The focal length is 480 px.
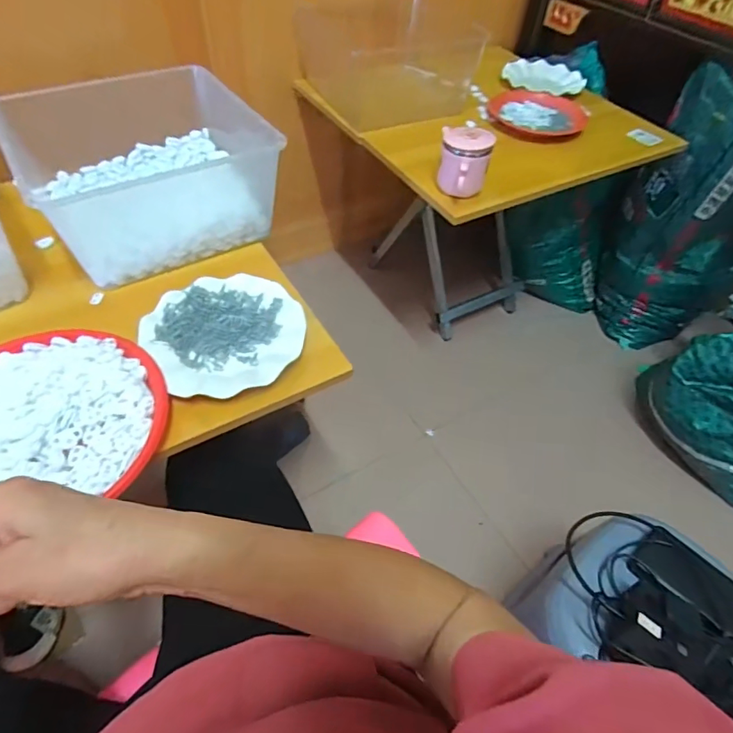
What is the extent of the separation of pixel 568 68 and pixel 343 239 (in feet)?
2.259

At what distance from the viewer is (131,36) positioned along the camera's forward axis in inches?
32.83

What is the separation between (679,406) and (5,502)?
1.059 meters

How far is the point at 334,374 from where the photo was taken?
528 mm

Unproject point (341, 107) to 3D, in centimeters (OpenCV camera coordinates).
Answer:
(-5.4, -56.7, 105.4)

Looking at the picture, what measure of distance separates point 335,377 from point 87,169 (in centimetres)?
50.5

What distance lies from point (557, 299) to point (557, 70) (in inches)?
20.84

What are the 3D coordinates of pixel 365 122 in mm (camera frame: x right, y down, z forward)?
(-2, -541, 1067)

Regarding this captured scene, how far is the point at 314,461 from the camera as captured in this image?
989mm

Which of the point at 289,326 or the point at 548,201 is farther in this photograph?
the point at 548,201

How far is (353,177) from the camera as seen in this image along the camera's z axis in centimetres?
130.3

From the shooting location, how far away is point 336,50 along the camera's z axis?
1.053m

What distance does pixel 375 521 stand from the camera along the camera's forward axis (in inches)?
17.45

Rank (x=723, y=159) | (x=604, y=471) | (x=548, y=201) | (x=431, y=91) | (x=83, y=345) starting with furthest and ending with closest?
(x=604, y=471) > (x=548, y=201) > (x=431, y=91) > (x=723, y=159) > (x=83, y=345)

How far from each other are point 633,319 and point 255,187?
0.985 metres

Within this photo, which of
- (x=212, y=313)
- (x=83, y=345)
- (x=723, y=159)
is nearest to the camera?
(x=83, y=345)

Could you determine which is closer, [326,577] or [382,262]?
[326,577]

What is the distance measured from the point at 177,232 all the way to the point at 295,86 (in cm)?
55.8

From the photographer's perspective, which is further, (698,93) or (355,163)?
(355,163)

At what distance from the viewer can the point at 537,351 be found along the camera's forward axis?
1341mm

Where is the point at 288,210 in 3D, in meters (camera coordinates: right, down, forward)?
(-0.194, -0.389, 1.200)

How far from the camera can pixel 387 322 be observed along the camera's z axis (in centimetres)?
126.0

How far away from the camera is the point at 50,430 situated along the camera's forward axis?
1.487ft
